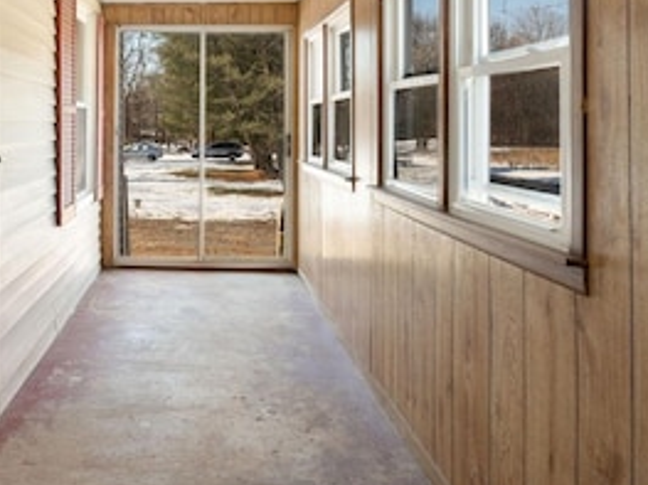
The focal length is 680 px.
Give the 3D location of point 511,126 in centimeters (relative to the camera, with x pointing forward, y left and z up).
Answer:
(223, -56, 38)

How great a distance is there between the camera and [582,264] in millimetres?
1727

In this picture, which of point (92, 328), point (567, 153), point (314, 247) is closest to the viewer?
point (567, 153)

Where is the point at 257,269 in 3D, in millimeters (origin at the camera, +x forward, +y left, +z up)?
(6319, 654, -222)

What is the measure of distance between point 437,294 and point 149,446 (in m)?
1.34

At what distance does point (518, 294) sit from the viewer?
81.5 inches

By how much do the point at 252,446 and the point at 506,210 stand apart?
4.83 feet

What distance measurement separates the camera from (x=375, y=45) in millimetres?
3553

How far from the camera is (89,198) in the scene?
5.40m

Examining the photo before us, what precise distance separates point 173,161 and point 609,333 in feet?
16.5

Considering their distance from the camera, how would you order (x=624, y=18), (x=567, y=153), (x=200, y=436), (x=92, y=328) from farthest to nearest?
(x=92, y=328), (x=200, y=436), (x=567, y=153), (x=624, y=18)

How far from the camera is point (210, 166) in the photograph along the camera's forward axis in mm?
6159

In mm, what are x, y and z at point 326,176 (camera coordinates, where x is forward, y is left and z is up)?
(4926, 15, 498)

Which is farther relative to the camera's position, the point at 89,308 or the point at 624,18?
the point at 89,308

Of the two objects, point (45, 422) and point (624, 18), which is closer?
point (624, 18)

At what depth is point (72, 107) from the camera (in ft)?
14.7

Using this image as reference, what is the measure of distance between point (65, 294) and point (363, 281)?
6.66ft

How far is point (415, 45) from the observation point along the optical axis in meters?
3.15

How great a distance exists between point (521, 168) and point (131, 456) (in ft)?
6.10

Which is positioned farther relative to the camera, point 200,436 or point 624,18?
point 200,436

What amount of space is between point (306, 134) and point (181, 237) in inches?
61.1

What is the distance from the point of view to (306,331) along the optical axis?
4.66 metres

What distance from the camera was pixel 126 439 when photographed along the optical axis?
9.66 feet
